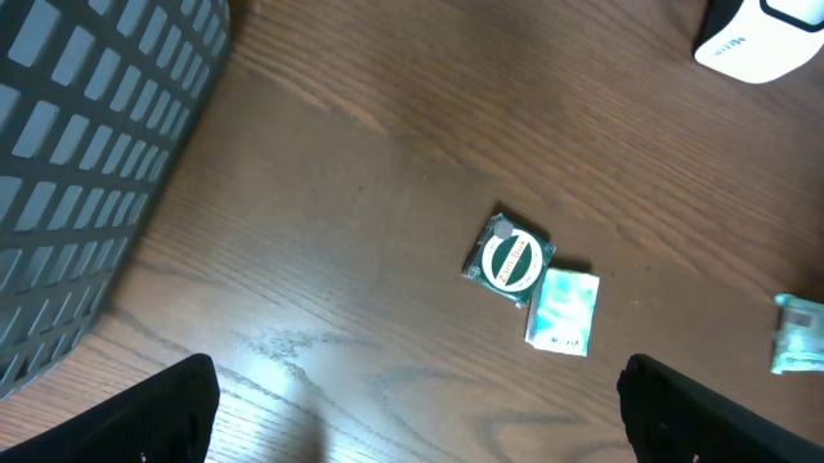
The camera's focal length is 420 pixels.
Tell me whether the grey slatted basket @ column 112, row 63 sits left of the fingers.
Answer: Yes.
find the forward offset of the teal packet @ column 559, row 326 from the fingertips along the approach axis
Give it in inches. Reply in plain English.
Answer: Moving straight along its axis, the tool tip reaches the level of the teal packet @ column 559, row 326 after 9 in.
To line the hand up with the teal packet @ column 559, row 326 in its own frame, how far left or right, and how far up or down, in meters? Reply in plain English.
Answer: The in-plane displacement from the gripper axis to the teal packet @ column 559, row 326 amounts to 0.13 m right and 0.17 m down.
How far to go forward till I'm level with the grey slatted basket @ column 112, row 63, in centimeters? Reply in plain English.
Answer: Looking down the gripper's axis, the fingertips are behind the grey slatted basket @ column 112, row 63 by 16 cm.
